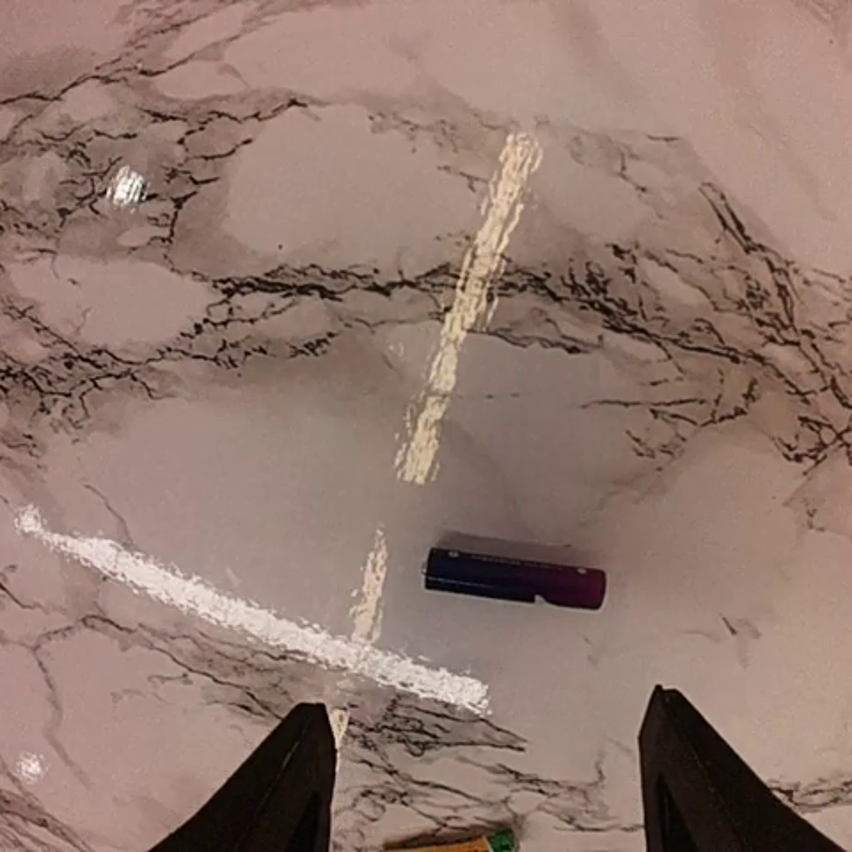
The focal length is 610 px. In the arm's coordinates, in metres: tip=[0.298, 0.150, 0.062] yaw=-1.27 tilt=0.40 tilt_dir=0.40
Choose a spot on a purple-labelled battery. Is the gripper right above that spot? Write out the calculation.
Purple-labelled battery: pixel (458, 572)
Spot straight below the gripper: (491, 610)
Error right in the image ≈ -0.008 m
Error up in the image ≈ 0.013 m
Image right, in the arm's axes = (cos(yaw), sin(yaw)) = (cos(-1.27), sin(-1.27)) = (0.296, -0.955)
Image up, in the arm's axes = (-sin(yaw), cos(yaw)) = (0.955, 0.296)
Move = error right * image right + error up * image up = -0.008 * (0.296, -0.955) + 0.013 * (0.955, 0.296) = (0.010, 0.011) m
Goal = tip + move = (0.298, 0.150) + (0.010, 0.011) = (0.308, 0.161) m
Length of the move = sqrt(0.010^2 + 0.011^2) = 0.015 m
Lined up (within 0.02 m)? 0.015 < 0.02, so yes
